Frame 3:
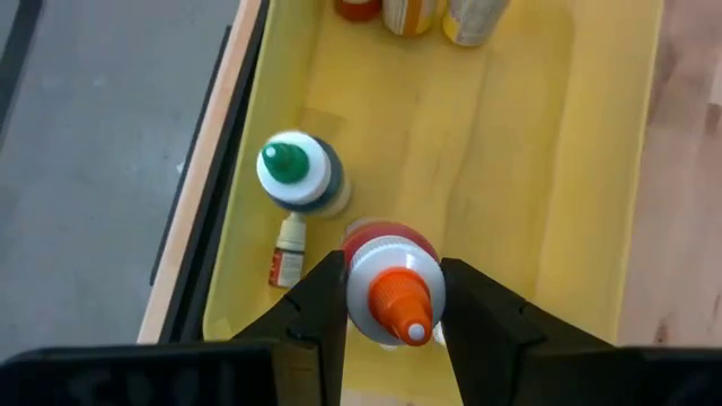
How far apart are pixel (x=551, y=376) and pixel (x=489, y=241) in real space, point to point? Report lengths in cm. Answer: 18.4
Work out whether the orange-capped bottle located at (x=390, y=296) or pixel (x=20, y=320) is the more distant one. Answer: pixel (x=20, y=320)
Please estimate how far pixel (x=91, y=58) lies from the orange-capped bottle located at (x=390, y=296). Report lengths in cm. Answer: 145.9
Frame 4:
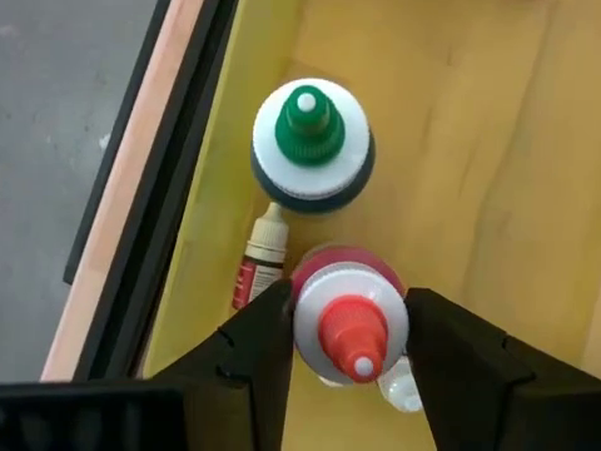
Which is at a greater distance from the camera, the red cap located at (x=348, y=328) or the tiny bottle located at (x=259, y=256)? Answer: tiny bottle
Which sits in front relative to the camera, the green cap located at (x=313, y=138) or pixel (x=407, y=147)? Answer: green cap located at (x=313, y=138)
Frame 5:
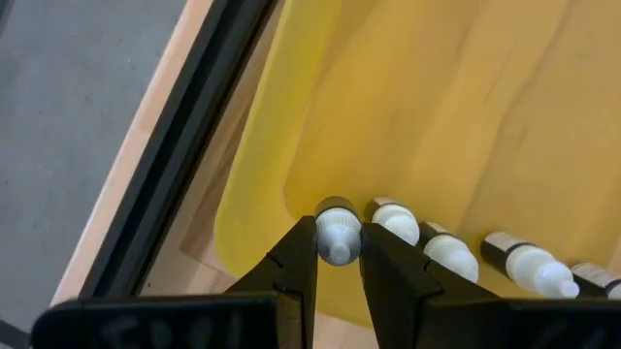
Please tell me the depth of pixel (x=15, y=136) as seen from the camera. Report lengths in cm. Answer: 107.2
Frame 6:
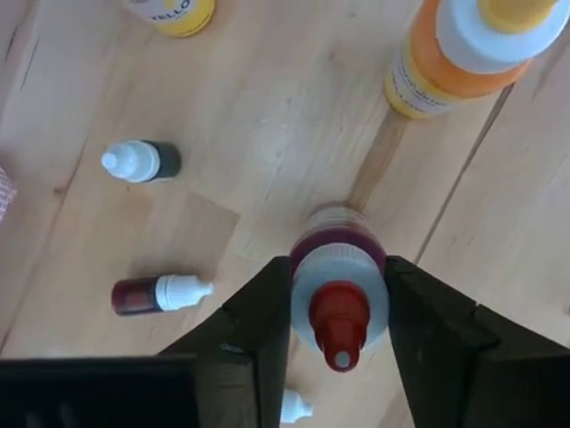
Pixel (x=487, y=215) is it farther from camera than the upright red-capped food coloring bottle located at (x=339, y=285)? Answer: Yes
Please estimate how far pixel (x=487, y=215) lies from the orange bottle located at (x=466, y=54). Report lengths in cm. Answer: 11.3
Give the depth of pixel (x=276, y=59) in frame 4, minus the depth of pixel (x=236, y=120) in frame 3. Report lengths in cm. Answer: -4.4
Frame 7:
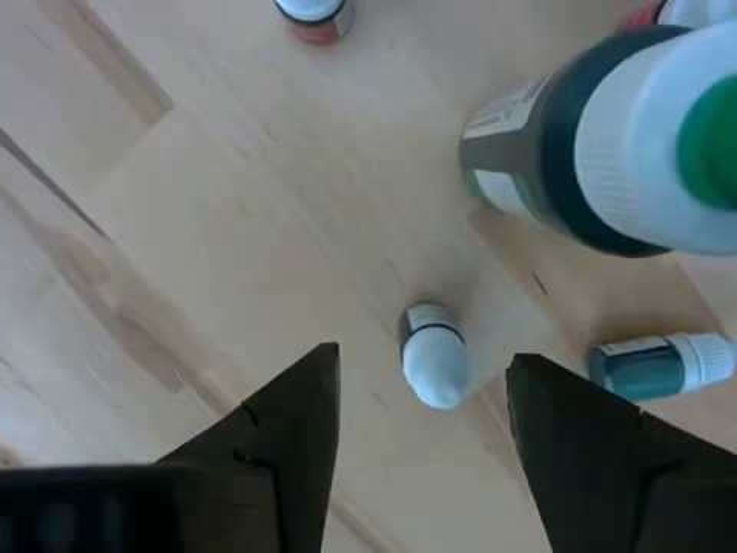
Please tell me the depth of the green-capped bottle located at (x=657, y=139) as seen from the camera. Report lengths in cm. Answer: 5.6
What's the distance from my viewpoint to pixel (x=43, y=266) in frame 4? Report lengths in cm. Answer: 107.7
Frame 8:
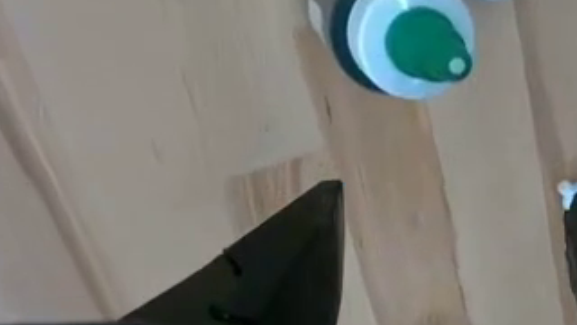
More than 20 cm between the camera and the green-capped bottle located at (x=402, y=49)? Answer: No
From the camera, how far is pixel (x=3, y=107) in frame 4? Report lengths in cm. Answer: 108.0
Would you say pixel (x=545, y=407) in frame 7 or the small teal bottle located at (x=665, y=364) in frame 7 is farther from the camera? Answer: small teal bottle located at (x=665, y=364) in frame 7
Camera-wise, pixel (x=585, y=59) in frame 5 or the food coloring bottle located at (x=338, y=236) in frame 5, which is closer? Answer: food coloring bottle located at (x=338, y=236) in frame 5
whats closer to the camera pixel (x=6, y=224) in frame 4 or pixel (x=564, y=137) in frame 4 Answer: pixel (x=564, y=137) in frame 4
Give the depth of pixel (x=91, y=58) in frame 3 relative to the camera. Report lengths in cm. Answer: 114.6
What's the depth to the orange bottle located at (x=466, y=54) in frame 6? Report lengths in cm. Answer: 9.0
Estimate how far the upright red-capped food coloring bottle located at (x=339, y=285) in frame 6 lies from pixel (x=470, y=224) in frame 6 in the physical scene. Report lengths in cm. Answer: 11.7
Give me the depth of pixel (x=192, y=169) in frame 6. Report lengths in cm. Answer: 19.6
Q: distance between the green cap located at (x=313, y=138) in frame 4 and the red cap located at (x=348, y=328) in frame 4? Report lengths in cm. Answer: 4.0
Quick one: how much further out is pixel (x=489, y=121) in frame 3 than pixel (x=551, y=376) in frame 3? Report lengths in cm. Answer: 18.2
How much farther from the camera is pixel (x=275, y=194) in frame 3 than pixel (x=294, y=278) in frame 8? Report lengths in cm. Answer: 6.7
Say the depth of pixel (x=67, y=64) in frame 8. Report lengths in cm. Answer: 21.5
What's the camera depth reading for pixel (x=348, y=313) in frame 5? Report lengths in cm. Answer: 16.3
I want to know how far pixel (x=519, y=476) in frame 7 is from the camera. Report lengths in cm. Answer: 17.2
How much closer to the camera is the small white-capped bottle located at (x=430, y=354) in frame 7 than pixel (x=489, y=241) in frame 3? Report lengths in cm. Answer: 10.6
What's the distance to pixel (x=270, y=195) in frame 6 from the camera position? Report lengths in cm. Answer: 19.3
